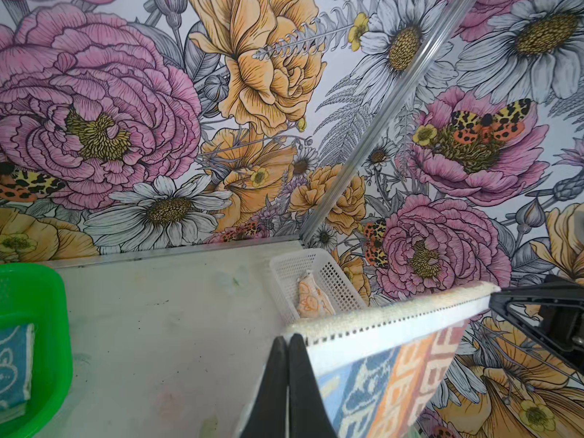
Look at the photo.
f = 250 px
The point at (499, 258) is how far from the camera?
Options: 6.0 in | 23.9 in | 9.5 in | 15.1 in
=> 23.9 in
the depth at the point at (417, 315)?
Options: 12.1 in | 6.8 in | 3.8 in
=> 6.8 in
How far back from the lens is the point at (521, 98)?
Options: 22.0 in | 86.8 in | 11.1 in | 43.7 in
=> 22.0 in
How far do you reckon the point at (349, 417) is from the point at (417, 315)?
Options: 3.1 in | 6.2 in
=> 3.1 in
I'd like to know which is nearer the camera: the point at (211, 67) or the point at (121, 16).
Options: the point at (211, 67) | the point at (121, 16)
=> the point at (121, 16)
Could you estimate how far the point at (69, 370) is from the camera?
Options: 8.6 in | 14.5 in
=> 14.5 in
Estimate the distance from the camera to the point at (349, 417).
Options: 20.4 in | 9.6 in | 6.6 in | 14.0 in
=> 6.6 in
Estimate the real-world distance between the point at (499, 258) and the point at (121, 16).
Options: 52.0 in | 34.6 in
=> 34.6 in
